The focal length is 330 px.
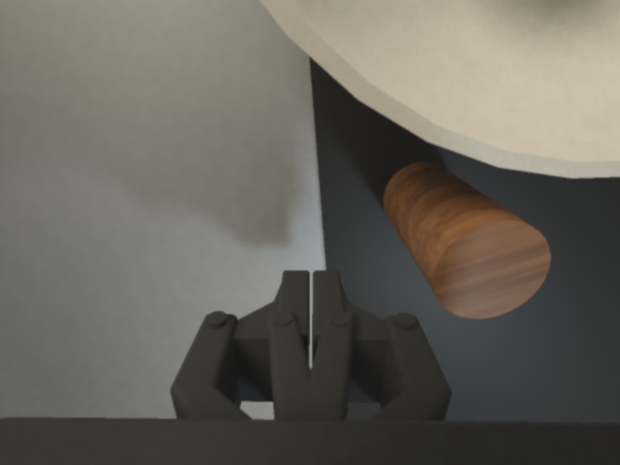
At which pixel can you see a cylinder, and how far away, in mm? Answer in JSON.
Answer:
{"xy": [465, 242], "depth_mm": 68}

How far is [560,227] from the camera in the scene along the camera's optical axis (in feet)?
0.396

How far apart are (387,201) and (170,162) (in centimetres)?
7.2

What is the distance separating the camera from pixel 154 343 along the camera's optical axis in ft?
0.464

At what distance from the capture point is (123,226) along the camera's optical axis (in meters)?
0.118

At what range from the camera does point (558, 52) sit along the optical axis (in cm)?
8.1

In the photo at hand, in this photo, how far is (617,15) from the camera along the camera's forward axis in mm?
81

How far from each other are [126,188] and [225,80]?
49 mm

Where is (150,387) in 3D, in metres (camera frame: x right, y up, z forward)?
(-0.073, -0.072, 0.153)

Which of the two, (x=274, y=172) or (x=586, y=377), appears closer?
(x=274, y=172)

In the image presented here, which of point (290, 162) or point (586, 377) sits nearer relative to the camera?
point (290, 162)

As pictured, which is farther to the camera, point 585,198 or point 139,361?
point 139,361

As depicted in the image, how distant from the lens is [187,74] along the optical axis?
3.83 inches

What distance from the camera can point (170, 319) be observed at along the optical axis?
13.6 centimetres

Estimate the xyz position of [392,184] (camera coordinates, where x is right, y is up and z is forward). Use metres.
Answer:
(0.027, 0.016, 0.108)

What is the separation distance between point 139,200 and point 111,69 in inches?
1.58

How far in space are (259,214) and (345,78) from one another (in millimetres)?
71

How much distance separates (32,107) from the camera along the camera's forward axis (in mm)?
100
